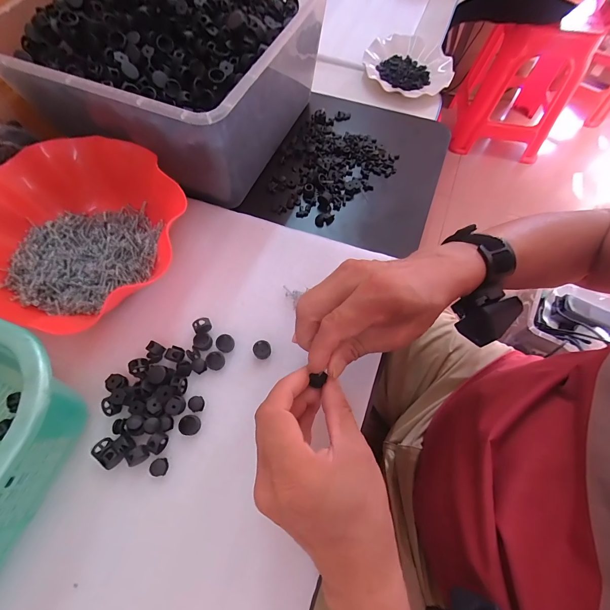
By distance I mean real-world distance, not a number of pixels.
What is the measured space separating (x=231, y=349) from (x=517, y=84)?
7.204 feet

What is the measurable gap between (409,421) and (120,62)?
1.746 ft

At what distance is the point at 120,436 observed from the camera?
269 millimetres

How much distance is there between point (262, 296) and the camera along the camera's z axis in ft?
1.107

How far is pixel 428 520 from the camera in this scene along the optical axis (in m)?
0.330

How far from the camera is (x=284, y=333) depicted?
319 mm

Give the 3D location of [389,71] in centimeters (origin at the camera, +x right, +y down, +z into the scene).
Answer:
(17.7, -49.0, 66.1)

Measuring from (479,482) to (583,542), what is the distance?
0.069 metres

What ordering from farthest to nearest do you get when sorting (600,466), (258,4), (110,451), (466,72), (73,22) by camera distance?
(466,72), (258,4), (73,22), (110,451), (600,466)

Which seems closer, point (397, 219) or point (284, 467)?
point (284, 467)

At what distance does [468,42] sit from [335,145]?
195.7 cm

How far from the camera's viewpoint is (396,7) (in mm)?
863

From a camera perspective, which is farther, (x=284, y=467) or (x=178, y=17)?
(x=178, y=17)

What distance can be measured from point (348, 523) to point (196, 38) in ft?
1.437

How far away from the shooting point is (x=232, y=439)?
0.925 ft

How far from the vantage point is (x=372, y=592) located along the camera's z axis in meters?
0.179

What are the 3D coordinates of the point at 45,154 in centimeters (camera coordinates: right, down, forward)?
(-28.4, -16.5, 34.4)

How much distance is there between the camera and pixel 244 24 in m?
0.299

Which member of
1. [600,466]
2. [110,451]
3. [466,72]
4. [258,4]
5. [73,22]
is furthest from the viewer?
[466,72]

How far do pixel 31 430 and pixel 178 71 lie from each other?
33.0cm

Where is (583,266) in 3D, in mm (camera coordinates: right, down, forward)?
(288, -40, 326)

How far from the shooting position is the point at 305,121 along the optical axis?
0.462m
